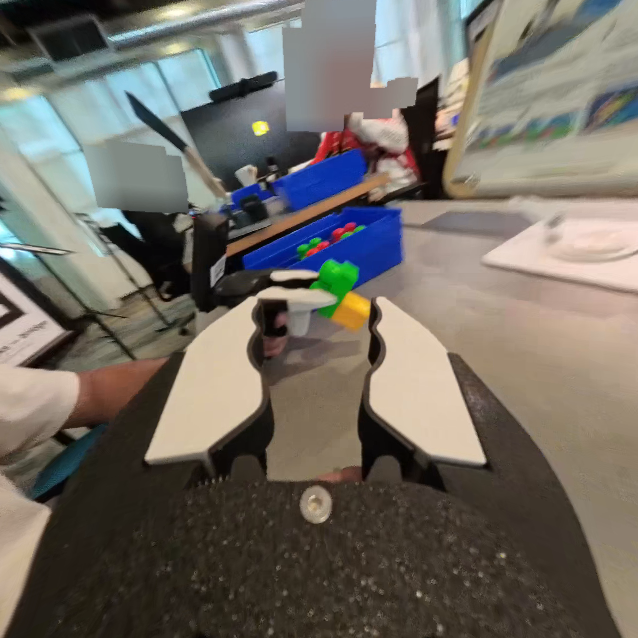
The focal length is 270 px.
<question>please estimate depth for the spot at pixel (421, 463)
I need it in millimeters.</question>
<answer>62 mm</answer>
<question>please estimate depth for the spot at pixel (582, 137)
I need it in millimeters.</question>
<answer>273 mm</answer>
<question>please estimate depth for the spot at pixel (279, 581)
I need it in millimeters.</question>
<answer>41 mm</answer>
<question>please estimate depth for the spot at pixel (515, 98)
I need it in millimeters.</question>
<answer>327 mm</answer>
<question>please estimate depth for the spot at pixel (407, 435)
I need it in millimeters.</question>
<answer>65 mm</answer>
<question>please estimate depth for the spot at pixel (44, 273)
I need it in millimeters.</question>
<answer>3599 mm</answer>
